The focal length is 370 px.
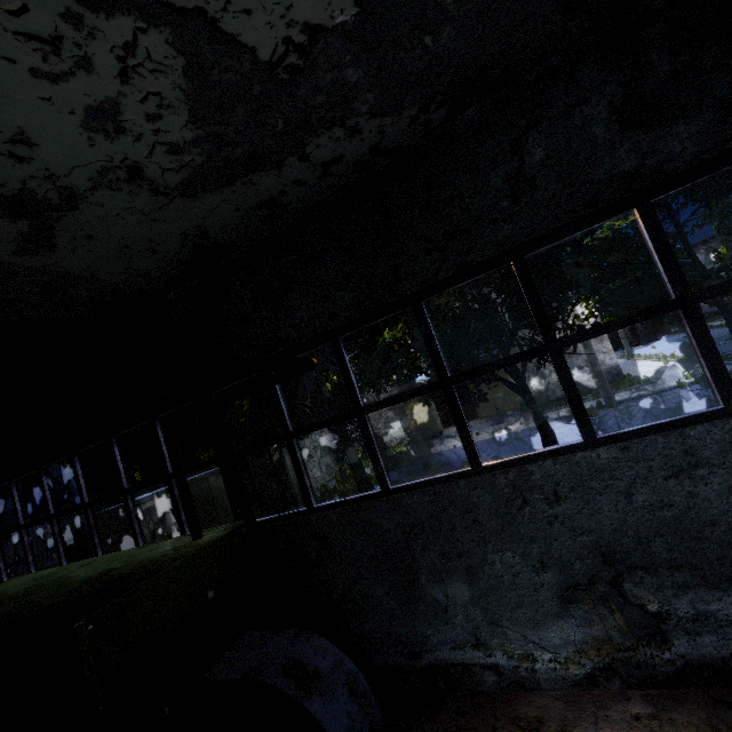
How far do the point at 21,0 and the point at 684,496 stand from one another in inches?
263

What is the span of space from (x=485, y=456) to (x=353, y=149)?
1522cm

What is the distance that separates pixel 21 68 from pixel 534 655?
736 cm

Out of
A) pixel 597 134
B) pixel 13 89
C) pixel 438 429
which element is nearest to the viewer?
pixel 13 89

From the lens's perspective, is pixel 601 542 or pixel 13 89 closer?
pixel 13 89

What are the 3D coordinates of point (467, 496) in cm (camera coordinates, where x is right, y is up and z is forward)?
(128, -166, 464)

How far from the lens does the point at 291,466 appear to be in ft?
71.5

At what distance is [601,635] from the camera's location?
13.5 feet

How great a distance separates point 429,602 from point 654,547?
107 inches

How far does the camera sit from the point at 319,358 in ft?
33.7

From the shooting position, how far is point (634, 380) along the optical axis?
71.0ft

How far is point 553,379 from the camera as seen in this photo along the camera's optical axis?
24547 millimetres

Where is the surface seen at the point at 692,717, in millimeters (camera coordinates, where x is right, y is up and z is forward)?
(3185, -3431, 3570)

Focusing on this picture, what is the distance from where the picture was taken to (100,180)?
370 cm

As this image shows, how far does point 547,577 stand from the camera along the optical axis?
4.32m

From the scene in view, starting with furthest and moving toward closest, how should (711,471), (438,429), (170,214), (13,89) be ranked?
(438,429)
(170,214)
(711,471)
(13,89)

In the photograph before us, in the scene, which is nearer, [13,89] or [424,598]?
[13,89]

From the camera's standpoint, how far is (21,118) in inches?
114

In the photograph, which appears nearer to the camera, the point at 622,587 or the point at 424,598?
the point at 622,587

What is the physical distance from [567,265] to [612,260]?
0.94m

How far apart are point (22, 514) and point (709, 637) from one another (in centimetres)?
1271

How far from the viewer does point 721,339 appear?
27.5 m

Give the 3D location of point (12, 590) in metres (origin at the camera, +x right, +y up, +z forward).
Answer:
(-5.37, -3.41, 5.55)
